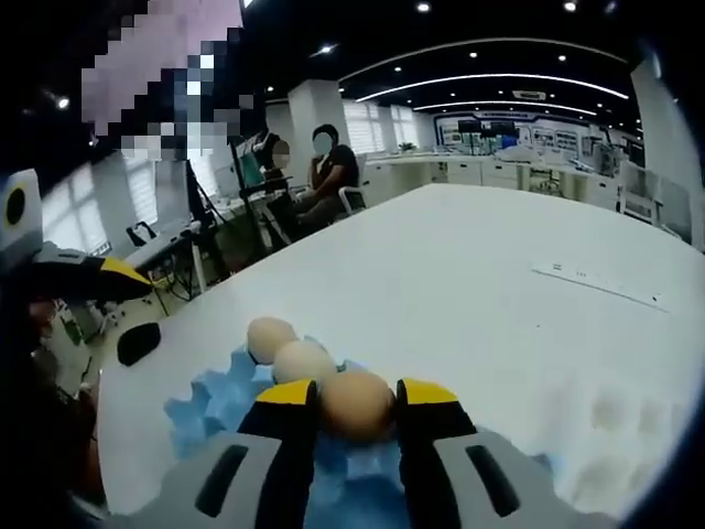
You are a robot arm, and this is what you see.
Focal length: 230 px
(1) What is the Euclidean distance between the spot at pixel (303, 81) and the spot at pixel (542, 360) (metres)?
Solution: about 4.684 meters
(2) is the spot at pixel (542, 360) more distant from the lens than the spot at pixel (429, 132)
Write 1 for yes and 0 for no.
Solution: 0
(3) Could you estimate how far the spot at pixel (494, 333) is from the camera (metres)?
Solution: about 0.184 meters
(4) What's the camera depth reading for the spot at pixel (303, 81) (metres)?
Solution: about 3.032 meters
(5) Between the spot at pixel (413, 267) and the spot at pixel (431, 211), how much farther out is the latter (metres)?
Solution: about 0.228 meters
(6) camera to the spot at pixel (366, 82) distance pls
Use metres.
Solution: about 3.764 meters
